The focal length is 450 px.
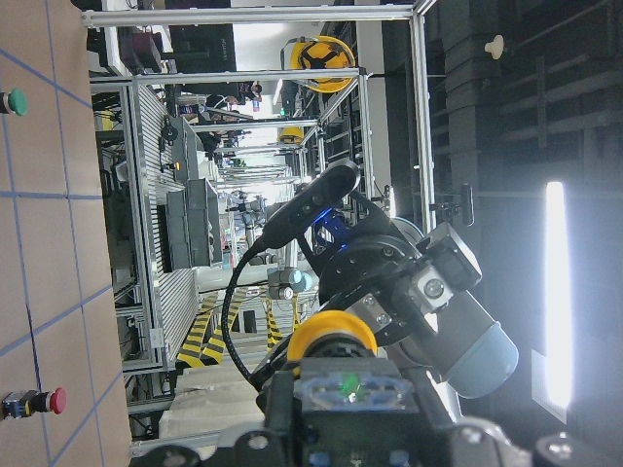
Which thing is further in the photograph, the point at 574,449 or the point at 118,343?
the point at 118,343

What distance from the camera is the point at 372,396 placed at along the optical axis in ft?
0.432

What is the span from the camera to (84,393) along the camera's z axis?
97.7cm

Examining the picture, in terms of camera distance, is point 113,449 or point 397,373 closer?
point 397,373

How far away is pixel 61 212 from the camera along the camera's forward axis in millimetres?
950

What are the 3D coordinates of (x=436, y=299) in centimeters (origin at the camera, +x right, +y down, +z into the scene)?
(6.3, 3.3, 23.4)

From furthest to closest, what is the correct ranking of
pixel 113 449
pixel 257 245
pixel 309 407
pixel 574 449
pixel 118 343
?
pixel 118 343, pixel 113 449, pixel 257 245, pixel 309 407, pixel 574 449

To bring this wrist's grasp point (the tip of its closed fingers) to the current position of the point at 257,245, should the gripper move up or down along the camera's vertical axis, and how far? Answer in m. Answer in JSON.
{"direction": "up", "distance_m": 0.050}

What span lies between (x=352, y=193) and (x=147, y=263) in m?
1.608

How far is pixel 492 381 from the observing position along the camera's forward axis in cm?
41.2

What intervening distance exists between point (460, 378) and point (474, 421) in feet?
1.081

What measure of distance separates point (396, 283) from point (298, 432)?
13.6 centimetres

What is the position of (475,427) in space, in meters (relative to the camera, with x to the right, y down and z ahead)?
(0.039, 0.047, 0.110)

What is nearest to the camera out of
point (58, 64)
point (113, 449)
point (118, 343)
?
point (58, 64)

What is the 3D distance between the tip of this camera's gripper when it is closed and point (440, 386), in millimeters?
416

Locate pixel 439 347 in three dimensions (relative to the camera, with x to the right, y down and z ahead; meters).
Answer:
(0.116, 0.104, 0.419)

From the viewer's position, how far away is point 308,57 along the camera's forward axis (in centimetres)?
207.1

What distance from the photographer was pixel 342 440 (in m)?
0.122

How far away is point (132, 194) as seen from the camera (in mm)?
1755

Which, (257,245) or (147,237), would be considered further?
(147,237)

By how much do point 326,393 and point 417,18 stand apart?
1427 millimetres

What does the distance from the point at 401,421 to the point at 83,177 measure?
115.1 centimetres

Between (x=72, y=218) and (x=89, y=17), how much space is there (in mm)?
573

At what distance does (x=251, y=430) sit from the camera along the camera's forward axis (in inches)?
4.47

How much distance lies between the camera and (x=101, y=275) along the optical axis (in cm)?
115.9

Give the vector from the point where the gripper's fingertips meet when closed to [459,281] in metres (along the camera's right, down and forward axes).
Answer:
(0.064, -0.033, 0.076)

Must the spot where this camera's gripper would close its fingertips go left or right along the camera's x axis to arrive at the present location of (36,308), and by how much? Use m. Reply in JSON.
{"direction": "left", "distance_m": 0.506}
